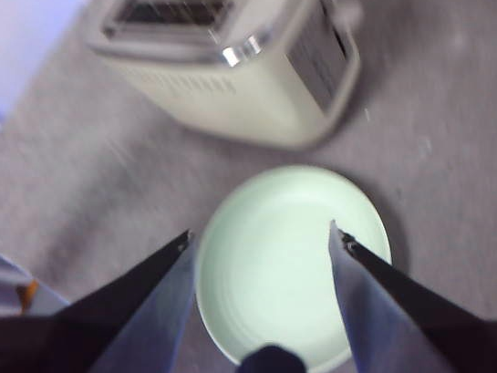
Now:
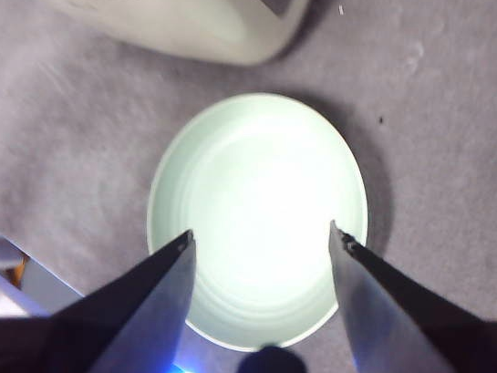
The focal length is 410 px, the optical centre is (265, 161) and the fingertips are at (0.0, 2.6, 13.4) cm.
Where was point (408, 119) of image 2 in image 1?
[420, 192]
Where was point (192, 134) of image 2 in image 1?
[240, 198]
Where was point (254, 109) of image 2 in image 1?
[296, 178]
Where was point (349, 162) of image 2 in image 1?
[374, 219]
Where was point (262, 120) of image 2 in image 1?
[302, 187]
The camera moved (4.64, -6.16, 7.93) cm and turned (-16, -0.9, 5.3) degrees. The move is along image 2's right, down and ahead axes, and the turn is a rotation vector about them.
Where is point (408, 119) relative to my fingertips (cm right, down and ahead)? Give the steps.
Same point in image 1: (420, 192)
Lens distortion: small
Without the rotation = (420, 192) rotated by (16, 0.9, -5.3) degrees = (428, 61)
Disparity in y = 61 - 119 = -58 px
Pixels from centre = 61 - 161 = -100 px
Depth = (focal length × move down - pixels from centre × move ahead) / disparity = (410 × (-6.16) - (-100) × 7.93) / (-58) = (-2525.6 - (-793)) / (-58) = -1732.6 / (-58) = 29.9 cm
Right of the camera = (x - centre x) × depth / focal length = (408 - 265) × 29.9 / 410 = 10.4 cm
Down from the camera = (y - centre y) × depth / focal length = (119 - 161) × 29.9 / 410 = -3.1 cm
From the fingertips = (right, down, depth) - fingertips = (10.4, -3.1, 29.9) - (0.0, 2.6, 13.4) = (10.4, -5.7, 16.5) cm
Is that point where the fingertips would close? no
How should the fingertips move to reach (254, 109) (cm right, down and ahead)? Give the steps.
Same point in image 1: (296, 178)
Lens distortion: small
Without the rotation = (296, 178) rotated by (16, 0.9, -5.3) degrees = (300, 58)
Disparity in y = 58 - 109 = -51 px
Pixels from centre = 58 - 161 = -103 px
Depth = (focal length × move down - pixels from centre × move ahead) / disparity = (410 × (-6.16) - (-103) × 7.93) / (-51) = (-2525.6 - (-816.79)) / (-51) = -1708.81 / (-51) = 33.5 cm
Right of the camera = (x - centre x) × depth / focal length = (254 - 265) × 33.5 / 410 = -0.9 cm
Down from the camera = (y - centre y) × depth / focal length = (109 - 161) × 33.5 / 410 = -4.2 cm
From the fingertips = (right, down, depth) - fingertips = (-0.9, -4.2, 33.5) - (0.0, 2.6, 13.4) = (-0.9, -6.8, 20.1) cm
Is that point where the fingertips would close? no
